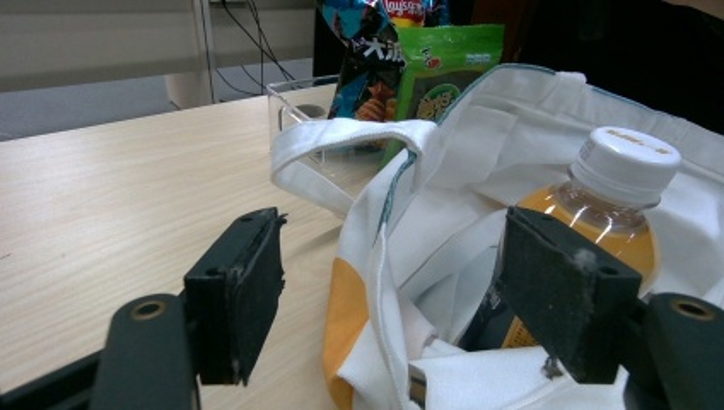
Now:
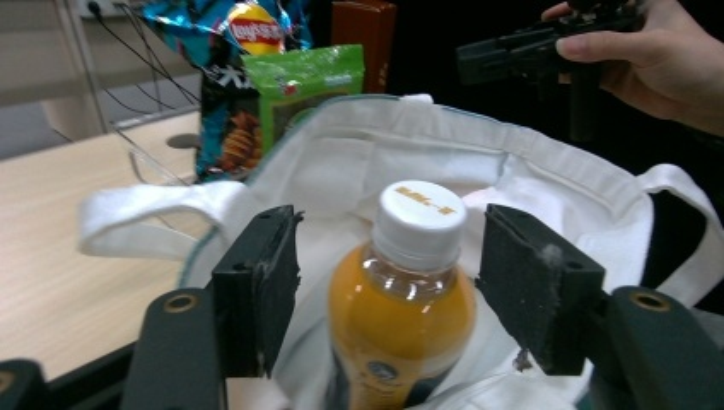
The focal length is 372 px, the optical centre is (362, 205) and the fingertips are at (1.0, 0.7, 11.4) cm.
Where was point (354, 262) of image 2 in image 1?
[539, 195]
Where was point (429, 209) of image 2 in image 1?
[644, 148]
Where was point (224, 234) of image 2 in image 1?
[420, 164]
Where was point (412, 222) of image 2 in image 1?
[630, 155]
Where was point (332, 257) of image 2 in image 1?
[453, 225]
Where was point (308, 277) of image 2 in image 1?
[430, 239]
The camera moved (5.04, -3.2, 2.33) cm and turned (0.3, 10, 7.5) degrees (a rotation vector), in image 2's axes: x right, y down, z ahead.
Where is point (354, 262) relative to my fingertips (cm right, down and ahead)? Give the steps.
Same point in image 1: (539, 195)
Lens distortion: small
With the camera's turn undone = (539, 195) rotated by (-0.3, -10, -7.5) degrees = (462, 180)
Disparity in x = 462 - 354 = 108 px
Pixels from centre = 462 - 362 = 100 px
Depth = (focal length × move right - pixels from centre × move ahead) / disparity = (372 × 5.04 - 100 × 2.33) / 108 = (1874.88 - 233) / 108 = 1641.88 / 108 = 15.2 cm
Right of the camera = (x - centre x) × depth / focal length = (354 - 362) × 15.2 / 372 = -0.3 cm
Down from the camera = (y - centre y) × depth / focal length = (262 - 205) × 15.2 / 372 = 2.3 cm
From the fingertips = (right, down, depth) - fingertips = (-0.3, 2.3, 15.2) - (1.0, 0.7, 11.4) = (-1.3, 1.6, 3.8) cm
If I closed now, would that point be between the fingertips? no
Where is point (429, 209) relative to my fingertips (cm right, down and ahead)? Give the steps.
Same point in image 1: (644, 148)
Lens distortion: small
With the camera's turn undone = (644, 148) rotated by (-0.3, -10, -7.5) degrees = (545, 127)
Disparity in x = 545 - 429 = 116 px
Pixels from centre = 545 - 362 = 183 px
Depth = (focal length × move right - pixels from centre × move ahead) / disparity = (372 × 5.04 - 183 × 2.33) / 116 = (1874.88 - 426.39) / 116 = 1448.49 / 116 = 12.5 cm
Right of the camera = (x - centre x) × depth / focal length = (429 - 362) × 12.5 / 372 = 2.3 cm
Down from the camera = (y - centre y) × depth / focal length = (209 - 205) × 12.5 / 372 = 0.1 cm
From the fingertips = (right, down, depth) - fingertips = (2.3, 0.1, 12.5) - (1.0, 0.7, 11.4) = (1.3, -0.6, 1.1) cm
If I closed now, would that point be between the fingertips? maybe
